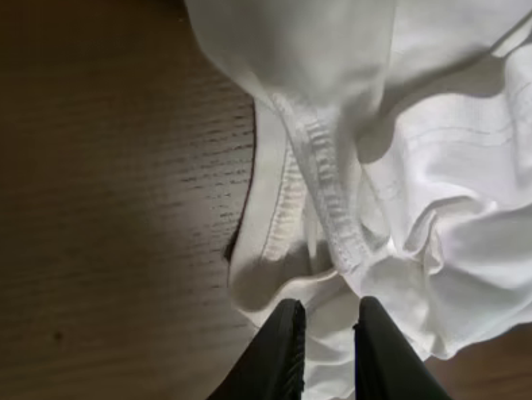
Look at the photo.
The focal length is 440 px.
Depth aside, aligning with the white cloth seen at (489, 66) needs a move of 5.3 centimeters right and 3.9 centimeters up.
Projected onto the approach axis, the distance from the fingertips to the white cloth comes to 6.6 centimeters.
